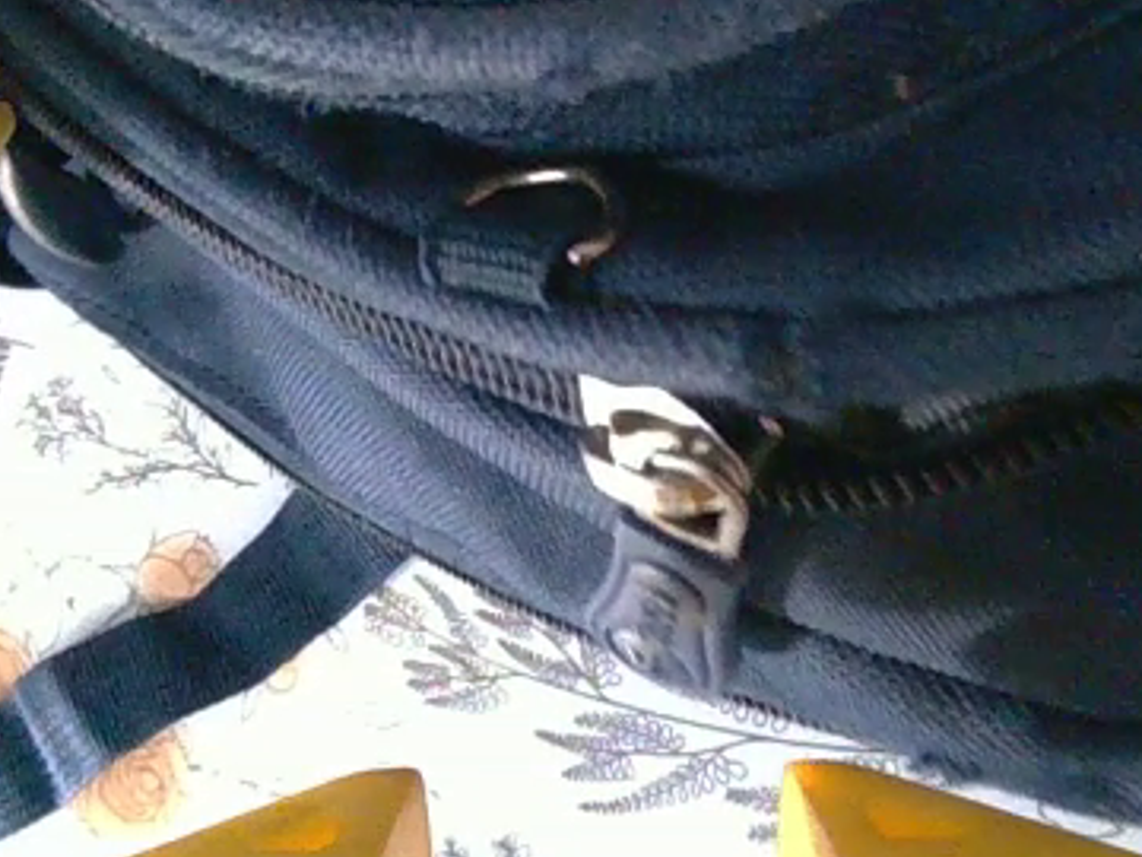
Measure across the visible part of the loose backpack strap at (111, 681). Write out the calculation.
Physical span ≈ 2.2 cm
Opposite edges: (83, 639), (148, 737)
Apparent span = √((148 − 83)² + (737 − 639)²) = 118 px
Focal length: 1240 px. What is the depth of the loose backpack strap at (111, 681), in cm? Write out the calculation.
Distance = focal length × physical span ÷ apparent span = 1240 × 2.2 ÷ 118 = 23.1 cm
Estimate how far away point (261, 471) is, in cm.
23.3
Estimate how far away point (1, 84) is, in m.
0.121
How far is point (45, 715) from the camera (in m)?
0.231
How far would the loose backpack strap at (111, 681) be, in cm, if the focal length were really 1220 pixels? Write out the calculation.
Distance = focal length × physical span ÷ apparent span = 1220 × 2.2 ÷ 118 = 22.7 cm
